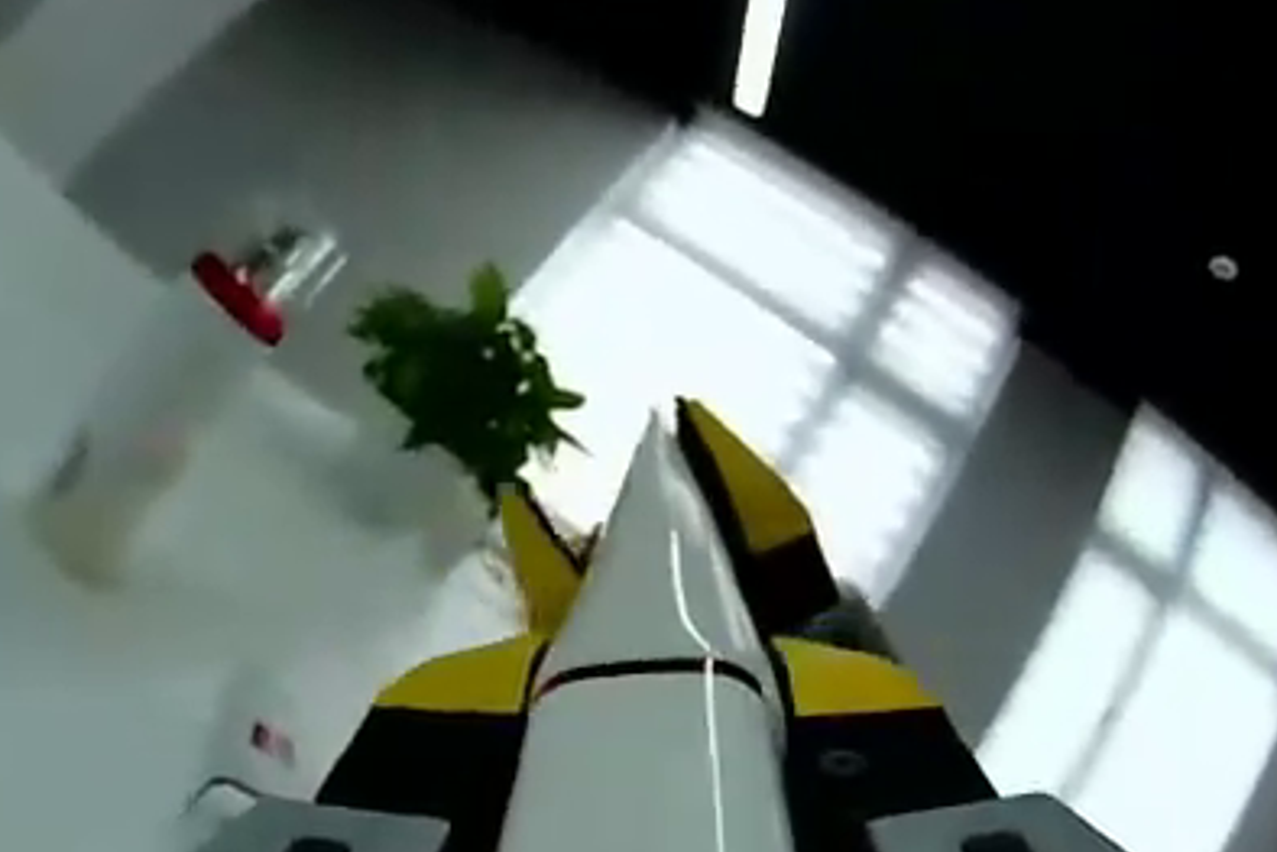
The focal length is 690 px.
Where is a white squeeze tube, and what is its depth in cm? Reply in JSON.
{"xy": [659, 808], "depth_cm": 5.8}
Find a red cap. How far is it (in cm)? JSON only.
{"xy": [238, 296], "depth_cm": 21.8}
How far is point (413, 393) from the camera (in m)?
0.84
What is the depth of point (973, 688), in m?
2.01
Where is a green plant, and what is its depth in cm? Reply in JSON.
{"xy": [465, 387], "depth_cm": 90.1}
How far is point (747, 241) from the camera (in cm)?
270.1
